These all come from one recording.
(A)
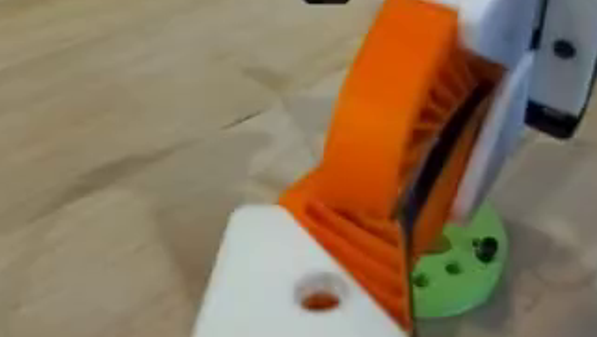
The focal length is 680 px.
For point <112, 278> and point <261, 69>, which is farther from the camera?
point <261, 69>
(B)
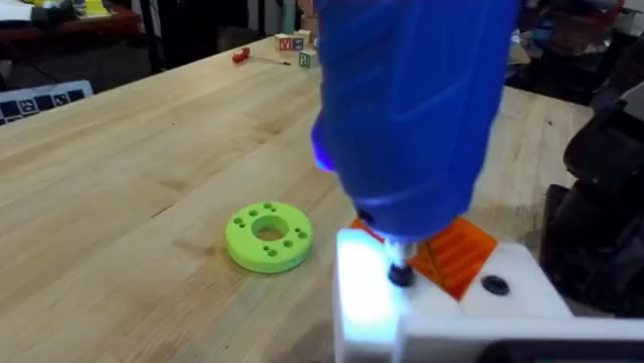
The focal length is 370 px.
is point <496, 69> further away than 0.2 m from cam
no
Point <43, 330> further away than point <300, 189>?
no
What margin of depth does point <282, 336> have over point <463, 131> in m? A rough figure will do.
0.20 m
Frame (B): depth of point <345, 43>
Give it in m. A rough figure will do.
0.11 m
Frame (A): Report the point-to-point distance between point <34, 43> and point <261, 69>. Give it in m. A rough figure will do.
0.16 m
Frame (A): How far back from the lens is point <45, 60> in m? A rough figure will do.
0.49 m
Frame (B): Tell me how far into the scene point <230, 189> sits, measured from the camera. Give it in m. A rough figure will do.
0.45 m
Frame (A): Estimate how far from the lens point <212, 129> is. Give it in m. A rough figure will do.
0.44 m
